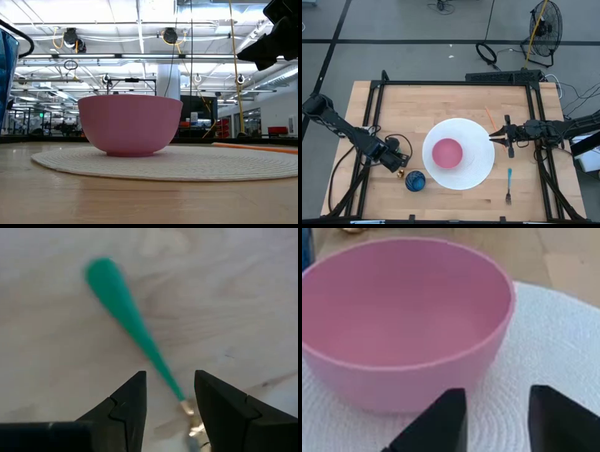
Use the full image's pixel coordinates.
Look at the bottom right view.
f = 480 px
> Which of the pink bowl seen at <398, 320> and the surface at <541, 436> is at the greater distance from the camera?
the pink bowl seen at <398, 320>
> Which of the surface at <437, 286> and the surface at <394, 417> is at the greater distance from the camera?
the surface at <437, 286>
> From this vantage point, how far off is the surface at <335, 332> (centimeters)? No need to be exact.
That's 36cm.
